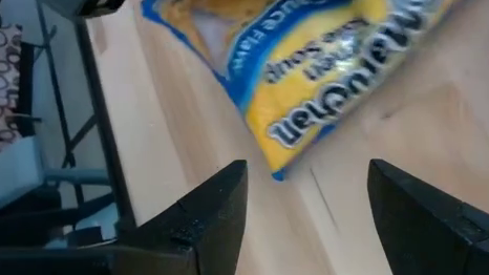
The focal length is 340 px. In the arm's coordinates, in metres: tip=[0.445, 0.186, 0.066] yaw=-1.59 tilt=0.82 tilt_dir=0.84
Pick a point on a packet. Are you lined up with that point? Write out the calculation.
Packet: at (328, 69)
Where the gripper would land, going straight down: (386, 176)
Offset right in the image ≈ -0.010 m
Offset up in the image ≈ 0.044 m
Image right, in the arm's axes = (cos(yaw), sin(yaw)) = (cos(-1.59), sin(-1.59)) = (-0.019, -1.000)
Image up, in the arm's axes = (-sin(yaw), cos(yaw)) = (1.000, -0.019)
Move = offset right * image right + offset up * image up = -0.010 * (-0.019, -1.000) + 0.044 * (1.000, -0.019) = (0.044, 0.009) m
Target = tip + move = (0.445, 0.186) + (0.044, 0.009) = (0.489, 0.195) m
Length of the move = sqrt(0.044^2 + 0.009^2) = 0.045 m
Lined up (within 0.02 m)? 0.045 >= 0.02, so no
